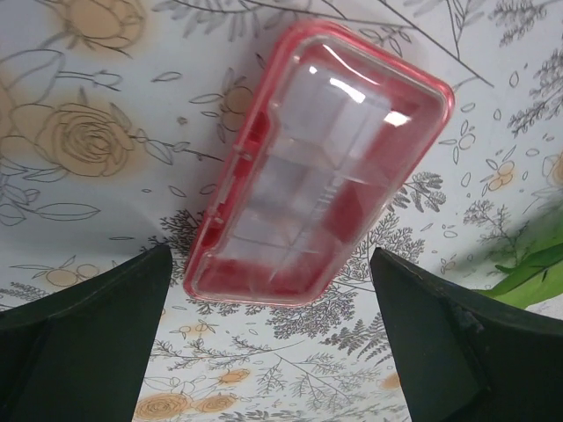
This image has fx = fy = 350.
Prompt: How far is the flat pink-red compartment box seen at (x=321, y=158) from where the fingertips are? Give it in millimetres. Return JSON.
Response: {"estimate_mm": 47}

